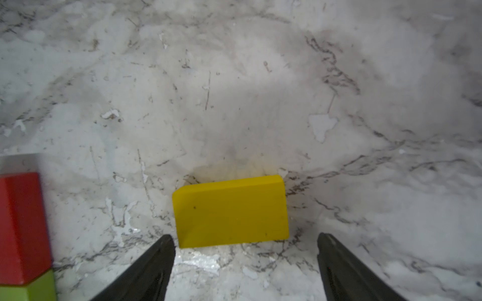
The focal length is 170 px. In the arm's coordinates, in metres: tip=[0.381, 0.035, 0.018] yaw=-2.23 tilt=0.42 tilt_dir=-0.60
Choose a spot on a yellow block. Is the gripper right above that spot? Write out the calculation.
Yellow block: pixel (235, 211)
Where the gripper would land: (243, 245)
Error right in the image ≈ -0.005 m
Error up in the image ≈ 0.020 m
Image right, in the arm's axes = (cos(yaw), sin(yaw)) = (cos(-2.23), sin(-2.23)) = (-0.612, -0.790)
Image up, in the arm's axes = (-sin(yaw), cos(yaw)) = (0.790, -0.612)
Move = error right * image right + error up * image up = -0.005 * (-0.612, -0.790) + 0.020 * (0.790, -0.612) = (0.019, -0.008) m
Goal = tip + move = (0.381, 0.035) + (0.019, -0.008) = (0.400, 0.027) m
Length of the move = sqrt(0.019^2 + (-0.008)^2) = 0.021 m
Lined up (within 0.02 m)? 0.021 >= 0.02, so no
